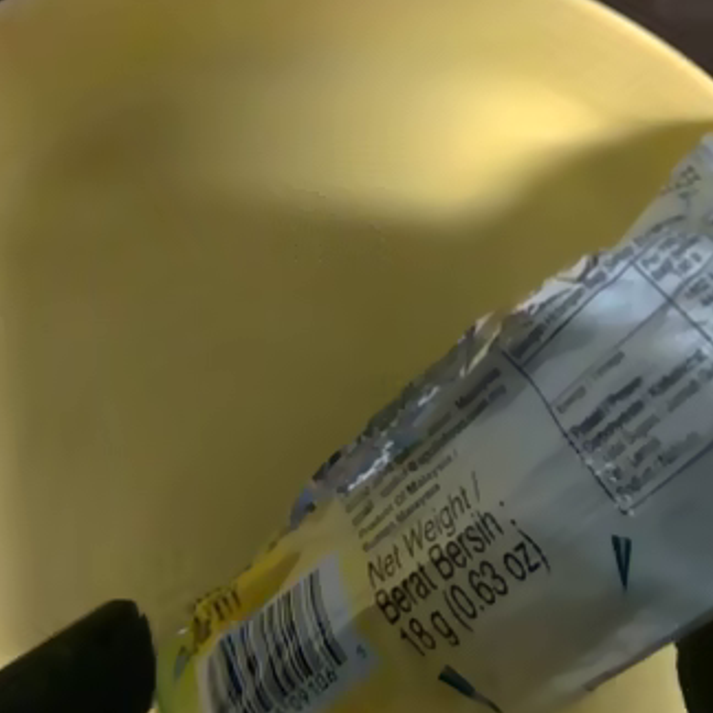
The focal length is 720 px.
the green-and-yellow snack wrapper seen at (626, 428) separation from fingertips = 4.1 cm.
